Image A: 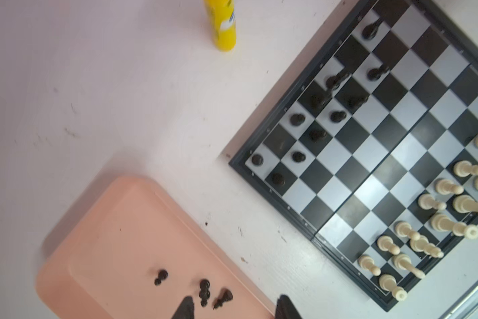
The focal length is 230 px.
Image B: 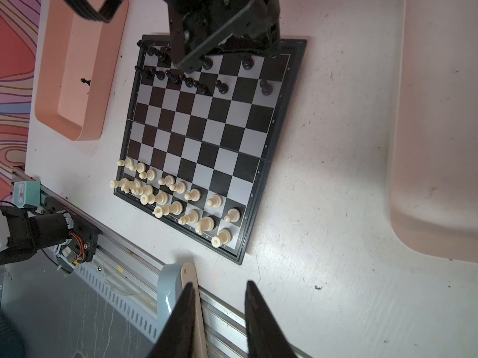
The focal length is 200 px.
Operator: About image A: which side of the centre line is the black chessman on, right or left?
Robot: right
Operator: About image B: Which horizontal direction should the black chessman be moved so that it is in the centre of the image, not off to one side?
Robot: right
